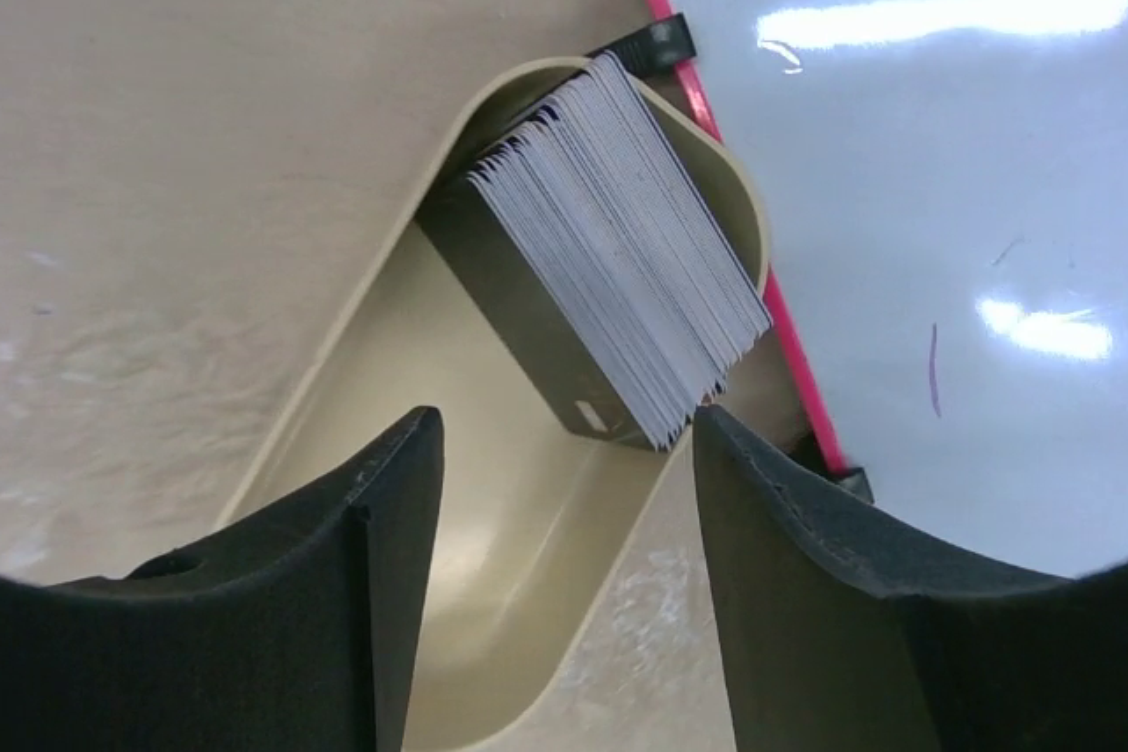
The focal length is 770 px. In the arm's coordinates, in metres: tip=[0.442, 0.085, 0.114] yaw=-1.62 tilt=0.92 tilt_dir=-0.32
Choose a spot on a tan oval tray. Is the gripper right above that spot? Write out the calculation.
Tan oval tray: at (396, 364)
Spot straight below the gripper: (470, 386)
Error right in the picture ≈ -0.022 m
Error up in the picture ≈ 0.007 m
Picture right, in the arm's axes = (cos(yaw), sin(yaw)) = (cos(-1.62), sin(-1.62)) = (-0.049, -0.999)
Picture up, in the arm's axes = (-sin(yaw), cos(yaw)) = (0.999, -0.049)
Move = error right × picture right + error up × picture up = -0.022 × (-0.049, -0.999) + 0.007 × (0.999, -0.049) = (0.008, 0.022) m
Goal = tip + move = (0.442, 0.085) + (0.008, 0.022) = (0.450, 0.107) m
Distance to move = √(0.008² + 0.022²) = 0.023 m
Lined up (within 0.02 m)? 0.023 ≥ 0.02, so no
